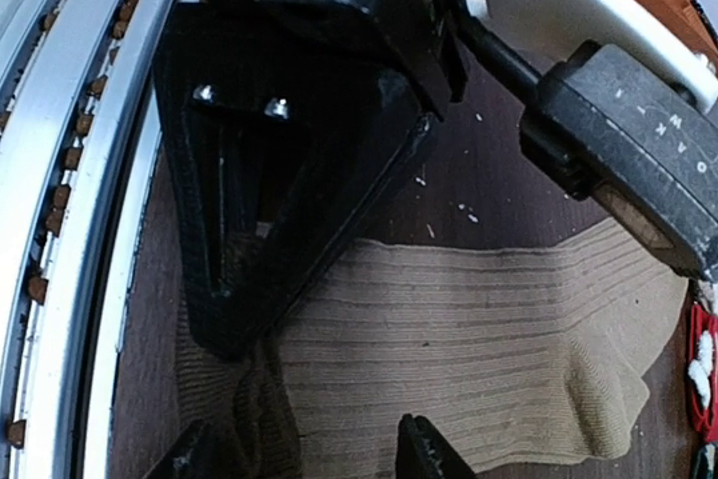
(1) Taking horizontal pixel position as a number rising toward the right, does the socks at pixel (470, 335) score lower than the metal rail at pixel (4, 282)?
Solution: No
(2) Which vertical edge of the frame is not the closest one to the metal rail at pixel (4, 282), left or right?
Solution: Right
(3) If the gripper must avoid moving toward the socks at pixel (470, 335), should it shift left or right in the camera image?
Solution: Left
